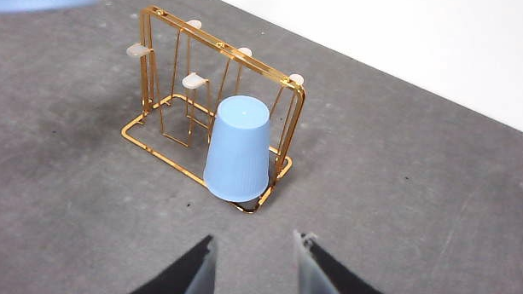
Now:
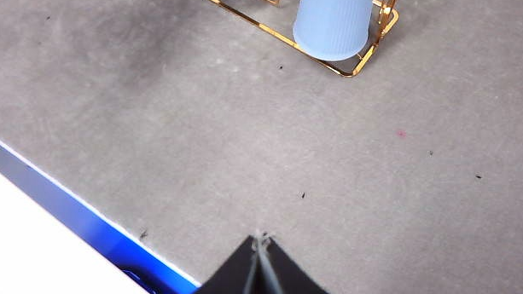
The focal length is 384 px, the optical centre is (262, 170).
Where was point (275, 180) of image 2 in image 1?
out of view
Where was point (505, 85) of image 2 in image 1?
[378, 221]
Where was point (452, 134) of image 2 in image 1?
hidden
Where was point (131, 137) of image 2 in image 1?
[25, 280]
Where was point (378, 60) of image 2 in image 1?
[275, 199]
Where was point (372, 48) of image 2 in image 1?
[270, 189]
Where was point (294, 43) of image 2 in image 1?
[203, 181]
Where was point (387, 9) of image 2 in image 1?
[281, 157]
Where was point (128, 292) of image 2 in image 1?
out of view
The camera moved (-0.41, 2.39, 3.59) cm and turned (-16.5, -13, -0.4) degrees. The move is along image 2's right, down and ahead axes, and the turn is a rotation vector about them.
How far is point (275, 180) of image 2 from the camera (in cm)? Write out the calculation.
Match in image 1: out of view, so can't triangulate
Depth ≈ 39.9 cm
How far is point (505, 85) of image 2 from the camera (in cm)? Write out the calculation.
Match in image 1: (378, 221)
Lens distortion: small
Corrected for the turn = (378, 221) rotated by (16.5, 13, 0.4) degrees = (483, 110)
Shift in y = 110 - 85 = 25 px
Pixels from centre = 110 - 170 = -60 px
Depth = (focal length × move down - pixels from centre × move ahead) / shift = (384 × 2.39 - (-60) × 3.59) / 25 = (917.76 - (-215.4)) / 25 = 1133.16 / 25 = 45.3 cm
